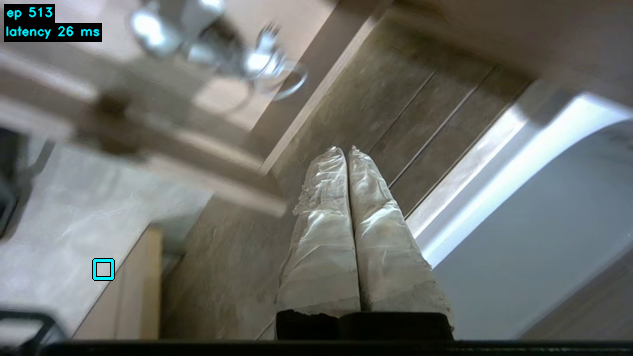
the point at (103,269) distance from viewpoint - 0.996 m
